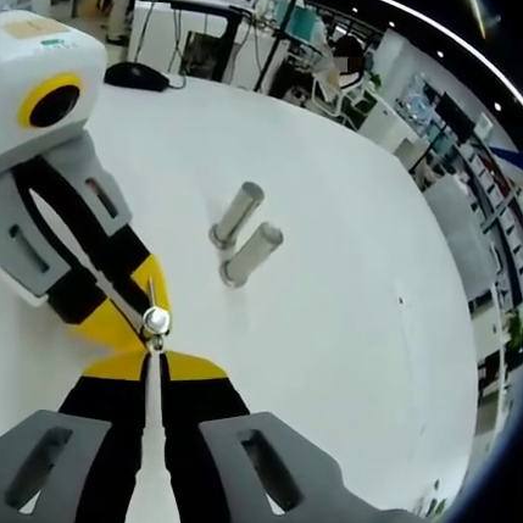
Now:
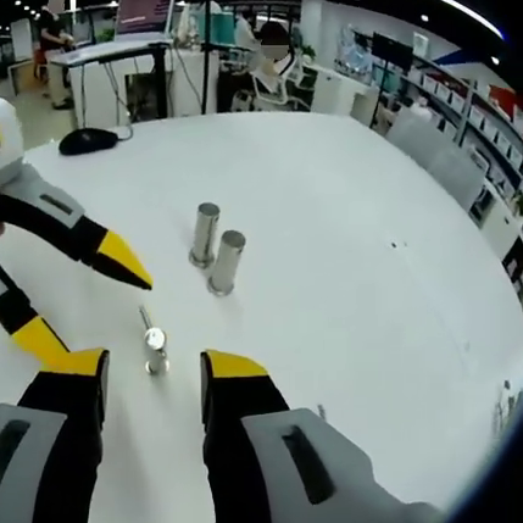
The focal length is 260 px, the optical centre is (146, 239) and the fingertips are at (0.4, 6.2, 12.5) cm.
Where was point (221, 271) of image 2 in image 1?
[242, 260]
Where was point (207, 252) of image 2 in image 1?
[232, 235]
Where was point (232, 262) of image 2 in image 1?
[258, 256]
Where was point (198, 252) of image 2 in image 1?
[221, 231]
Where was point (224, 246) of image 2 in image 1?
[258, 237]
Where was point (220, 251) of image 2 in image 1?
[250, 240]
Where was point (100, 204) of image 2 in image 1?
[134, 148]
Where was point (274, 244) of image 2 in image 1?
[296, 253]
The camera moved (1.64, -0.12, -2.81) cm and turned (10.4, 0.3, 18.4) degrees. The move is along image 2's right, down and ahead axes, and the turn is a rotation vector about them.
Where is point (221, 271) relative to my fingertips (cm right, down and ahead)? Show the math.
Same point in image 1: (242, 260)
Lens distortion: too large to triangulate
Depth by eye ≈ 21.0 cm
Right of the camera ≈ 6.3 cm
Down from the camera ≈ 2.6 cm
Offset = (right, down, depth) - fingertips = (6.3, 2.6, 21.0) - (0.4, 6.2, 12.5) = (5.9, -3.6, 8.5) cm
If I closed now, would that point be between the fingertips? no
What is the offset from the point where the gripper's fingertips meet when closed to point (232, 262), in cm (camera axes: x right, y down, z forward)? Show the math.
Same point in image 1: (258, 256)
Lens distortion: too large to triangulate
Depth by eye ≈ 19.7 cm
Right of the camera ≈ 6.8 cm
Down from the camera ≈ 1.8 cm
Offset = (right, down, depth) - fingertips = (6.8, 1.8, 19.7) - (0.4, 6.2, 12.5) = (6.4, -4.4, 7.2) cm
If I closed now, would that point be between the fingertips? no
